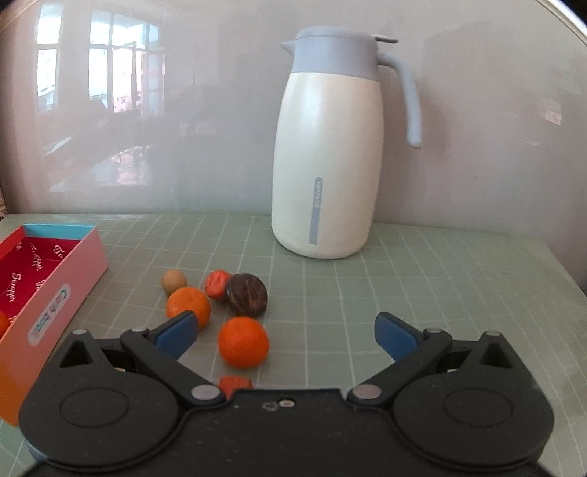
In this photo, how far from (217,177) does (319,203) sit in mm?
206

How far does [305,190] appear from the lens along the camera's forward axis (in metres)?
0.283

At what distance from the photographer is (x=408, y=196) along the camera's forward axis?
1.350 feet

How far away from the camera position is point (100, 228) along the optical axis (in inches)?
14.41

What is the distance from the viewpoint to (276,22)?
28.6 centimetres

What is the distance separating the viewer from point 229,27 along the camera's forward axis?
29.0cm

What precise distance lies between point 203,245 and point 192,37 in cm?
31.3

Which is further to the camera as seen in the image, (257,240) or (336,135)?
(257,240)

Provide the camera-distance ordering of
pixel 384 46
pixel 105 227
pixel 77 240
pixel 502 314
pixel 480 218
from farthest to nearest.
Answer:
pixel 480 218
pixel 105 227
pixel 384 46
pixel 77 240
pixel 502 314

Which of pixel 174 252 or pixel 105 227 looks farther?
pixel 105 227

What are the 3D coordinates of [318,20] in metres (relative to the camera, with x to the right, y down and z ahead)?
(0.043, -0.319, 0.281)

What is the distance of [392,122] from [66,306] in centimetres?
47.2

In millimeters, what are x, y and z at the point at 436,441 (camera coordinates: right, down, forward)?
(28, 37, 37)

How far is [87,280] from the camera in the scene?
0.798 feet

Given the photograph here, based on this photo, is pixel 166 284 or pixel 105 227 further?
pixel 105 227

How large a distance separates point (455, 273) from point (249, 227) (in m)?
0.289

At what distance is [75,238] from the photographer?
26.6 centimetres

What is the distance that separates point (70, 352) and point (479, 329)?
324 millimetres

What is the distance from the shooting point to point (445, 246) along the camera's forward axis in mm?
361

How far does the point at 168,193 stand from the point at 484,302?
498mm

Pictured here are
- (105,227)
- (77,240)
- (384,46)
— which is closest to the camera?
(77,240)

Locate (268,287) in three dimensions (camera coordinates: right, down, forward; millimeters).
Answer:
(-19, 40, 280)

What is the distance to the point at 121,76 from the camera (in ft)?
1.060
